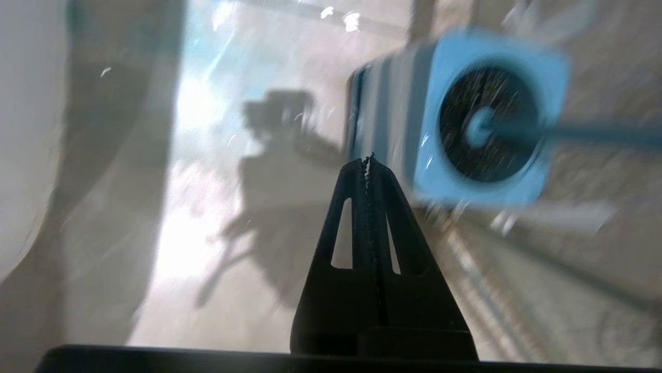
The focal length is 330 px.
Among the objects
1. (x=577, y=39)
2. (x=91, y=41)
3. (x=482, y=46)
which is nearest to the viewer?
(x=482, y=46)

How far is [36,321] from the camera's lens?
28.8 cm

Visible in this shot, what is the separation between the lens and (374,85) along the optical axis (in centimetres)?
27.7

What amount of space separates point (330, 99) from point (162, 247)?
212 mm

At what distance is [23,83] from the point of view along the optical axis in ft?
0.838

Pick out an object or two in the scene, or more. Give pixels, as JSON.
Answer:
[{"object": "toilet brush", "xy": [569, 132]}]

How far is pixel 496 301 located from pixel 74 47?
1.687 ft

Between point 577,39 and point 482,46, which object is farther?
point 577,39

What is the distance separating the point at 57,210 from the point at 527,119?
0.375m

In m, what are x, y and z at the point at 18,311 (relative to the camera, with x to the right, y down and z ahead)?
(-0.272, 0.108, 0.283)

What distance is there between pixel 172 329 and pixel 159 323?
14 mm

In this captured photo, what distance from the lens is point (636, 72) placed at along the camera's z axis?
0.450m

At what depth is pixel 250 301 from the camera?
0.337 m

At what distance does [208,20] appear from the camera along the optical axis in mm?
285

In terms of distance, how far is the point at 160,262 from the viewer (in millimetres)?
307

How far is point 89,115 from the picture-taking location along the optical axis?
0.274 m

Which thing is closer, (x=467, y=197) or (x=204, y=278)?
(x=467, y=197)

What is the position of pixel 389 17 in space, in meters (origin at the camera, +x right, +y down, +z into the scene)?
(0.057, -0.169, 0.331)
